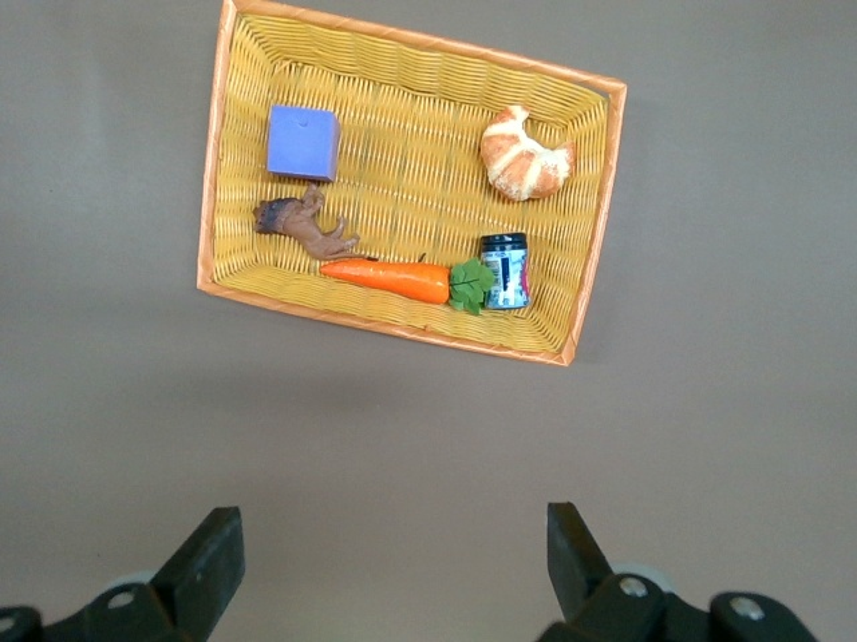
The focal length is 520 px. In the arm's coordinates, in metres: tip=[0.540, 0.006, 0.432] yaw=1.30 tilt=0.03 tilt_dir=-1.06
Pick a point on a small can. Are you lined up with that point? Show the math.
Small can: pixel (504, 250)
Where the gripper would land: (425, 331)
Offset right in the picture ≈ 0.083 m
Offset up in the picture ≈ 0.081 m
Picture right, in the arm's axes = (cos(yaw), sin(yaw)) = (cos(1.30), sin(1.30)) = (0.267, 0.964)
Picture up, in the arm's axes = (-sin(yaw), cos(yaw)) = (-0.964, 0.267)
Move = offset right * picture right + offset up * picture up = 0.083 * (0.267, 0.964) + 0.081 * (-0.964, 0.267) = (-0.056, 0.102) m
Target = tip + move = (0.540, 0.006) + (-0.056, 0.102) = (0.484, 0.108) m
Distance to move = sqrt((-0.056)^2 + 0.102^2) = 0.116 m
Lined up (within 0.02 m)? 0.116 >= 0.02, so no
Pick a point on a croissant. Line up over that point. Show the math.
Croissant: pixel (525, 170)
Where the gripper would land: (425, 331)
Offset right in the picture ≈ 0.104 m
Offset up in the picture ≈ 0.162 m
Picture right, in the arm's axes = (cos(yaw), sin(yaw)) = (cos(1.30), sin(1.30)) = (0.267, 0.964)
Picture up, in the arm's axes = (-sin(yaw), cos(yaw)) = (-0.964, 0.267)
Move = offset right * picture right + offset up * picture up = 0.104 * (0.267, 0.964) + 0.162 * (-0.964, 0.267) = (-0.128, 0.144) m
Target = tip + move = (0.540, 0.006) + (-0.128, 0.144) = (0.412, 0.150) m
Distance to move = sqrt((-0.128)^2 + 0.144^2) = 0.193 m
Lined up before moving (within 0.02 m)? 0.193 >= 0.02, so no
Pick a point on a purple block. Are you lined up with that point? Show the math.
Purple block: pixel (304, 134)
Where the gripper would land: (425, 331)
Offset right in the picture ≈ -0.114 m
Offset up in the picture ≈ 0.198 m
Picture right, in the arm's axes = (cos(yaw), sin(yaw)) = (cos(1.30), sin(1.30)) = (0.267, 0.964)
Picture up, in the arm's axes = (-sin(yaw), cos(yaw)) = (-0.964, 0.267)
Move = offset right * picture right + offset up * picture up = -0.114 * (0.267, 0.964) + 0.198 * (-0.964, 0.267) = (-0.221, -0.057) m
Target = tip + move = (0.540, 0.006) + (-0.221, -0.057) = (0.319, -0.051) m
Distance to move = sqrt((-0.221)^2 + (-0.057)^2) = 0.228 m
Lined up (within 0.02 m)? 0.228 >= 0.02, so no
